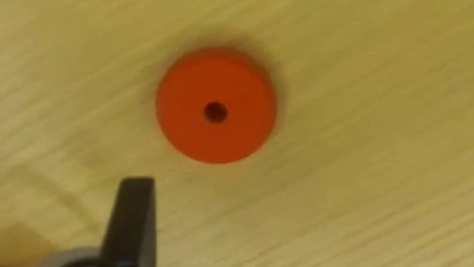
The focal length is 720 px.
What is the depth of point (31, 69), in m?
0.227
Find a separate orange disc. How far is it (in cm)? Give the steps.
Location: (213, 97)
Edge pixels: (156, 106), (276, 106)
Span in pixels = 276 - 156 = 120 px
True span: about 3.7 cm
Depth = focal length * true span / span in pixels = 720 * 3.7 / 120 = 22.2 cm
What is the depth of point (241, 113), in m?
0.219
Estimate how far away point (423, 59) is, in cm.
21.8
